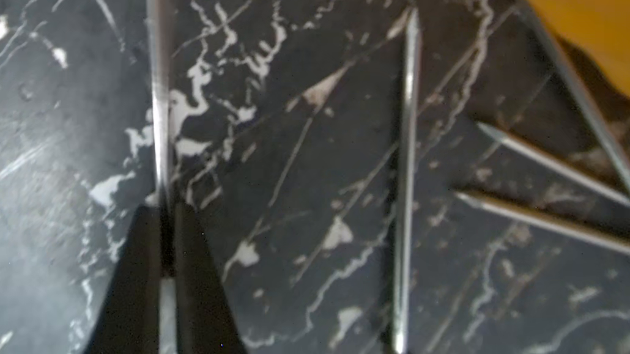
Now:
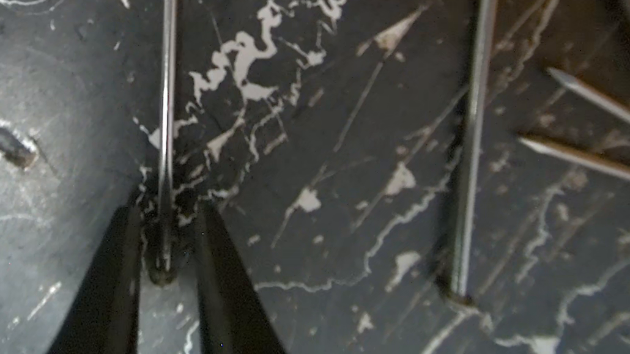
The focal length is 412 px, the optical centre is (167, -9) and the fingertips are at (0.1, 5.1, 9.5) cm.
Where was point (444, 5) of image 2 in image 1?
[370, 61]
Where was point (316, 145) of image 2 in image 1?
[251, 200]
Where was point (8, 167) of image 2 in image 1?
out of view
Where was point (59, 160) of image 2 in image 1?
[7, 213]
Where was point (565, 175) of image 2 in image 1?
[507, 230]
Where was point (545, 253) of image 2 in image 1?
[492, 310]
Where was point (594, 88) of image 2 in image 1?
[528, 143]
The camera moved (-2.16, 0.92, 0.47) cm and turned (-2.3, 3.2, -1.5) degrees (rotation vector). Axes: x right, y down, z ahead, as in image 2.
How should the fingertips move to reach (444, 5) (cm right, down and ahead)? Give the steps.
In image 1: (370, 61)
Lens distortion: small
With the camera's turn undone = (370, 61) rotated by (2.3, -3.2, 1.5) degrees = (339, 47)
Shift in x = 339 - 444 = -105 px
Pixels from centre = 339 - 167 = 172 px
Depth = (focal length × move right - pixels from centre × move ahead) / shift = (412 × (-2.16) - 172 × 0.47) / (-105) = (-889.92 - 80.84) / (-105) = -970.76 / (-105) = 9.2 cm
Right of the camera = (x - centre x) × depth / focal length = (444 - 167) × 9.2 / 412 = 6.2 cm
Down from the camera = (y - centre y) × depth / focal length = (5 - (-9)) × 9.2 / 412 = 0.3 cm
Offset = (right, down, depth) - fingertips = (6.2, 0.3, 9.2) - (0.1, 5.1, 9.5) = (6.1, -4.8, -0.3) cm
Between the fingers? no
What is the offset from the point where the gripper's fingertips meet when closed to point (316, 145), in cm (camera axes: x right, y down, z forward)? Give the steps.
In image 1: (251, 200)
Lens distortion: small
With the camera's turn undone = (251, 200) rotated by (2.3, -3.2, 1.5) degrees = (221, 180)
Shift in x = 221 - 316 = -95 px
Pixels from centre = 221 - 167 = 54 px
Depth = (focal length × move right - pixels from centre × move ahead) / shift = (412 × (-2.16) - 54 × 0.47) / (-95) = (-889.92 - 25.38) / (-95) = -915.3 / (-95) = 9.6 cm
Right of the camera ≈ 3.5 cm
Down from the camera ≈ 3.4 cm
Offset = (right, down, depth) - fingertips = (3.5, 3.4, 9.6) - (0.1, 5.1, 9.5) = (3.4, -1.7, 0.1) cm
Between the fingers? maybe
